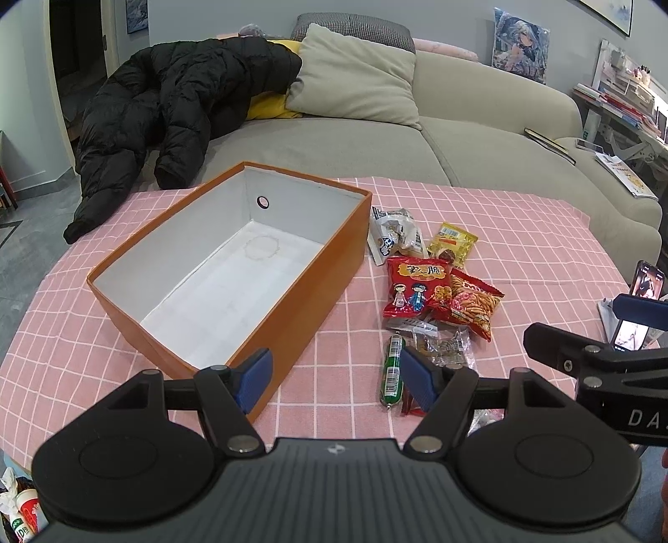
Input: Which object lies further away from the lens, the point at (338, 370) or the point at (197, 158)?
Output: The point at (197, 158).
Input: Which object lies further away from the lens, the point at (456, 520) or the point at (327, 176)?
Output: The point at (327, 176).
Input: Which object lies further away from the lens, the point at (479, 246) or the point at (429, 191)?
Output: The point at (429, 191).
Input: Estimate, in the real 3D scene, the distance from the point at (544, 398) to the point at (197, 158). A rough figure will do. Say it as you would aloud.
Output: Seventy-five centimetres.
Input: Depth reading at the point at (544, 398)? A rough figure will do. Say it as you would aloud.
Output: Seven centimetres.
